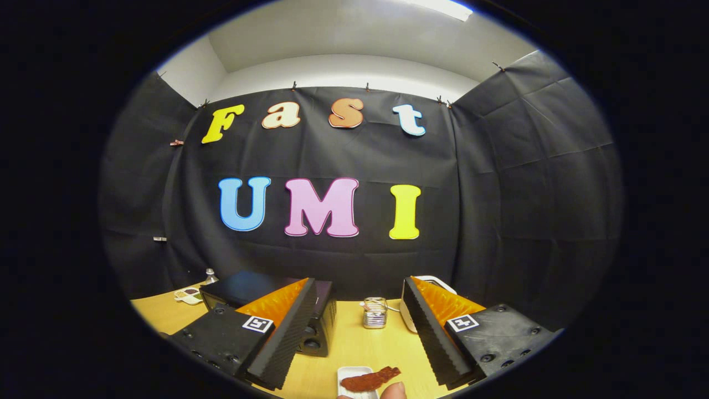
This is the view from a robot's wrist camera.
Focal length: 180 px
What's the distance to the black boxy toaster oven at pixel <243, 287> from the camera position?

370 mm

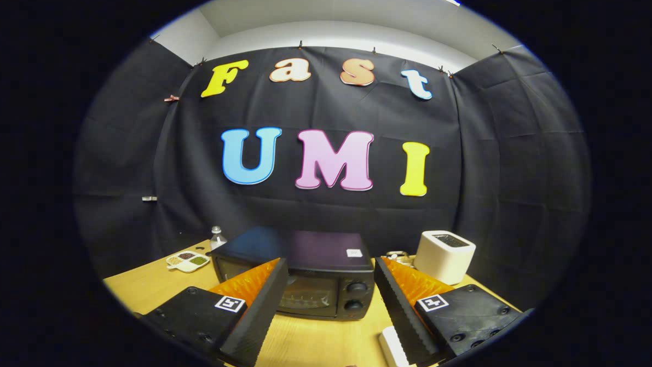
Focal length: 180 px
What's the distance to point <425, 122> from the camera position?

827 mm

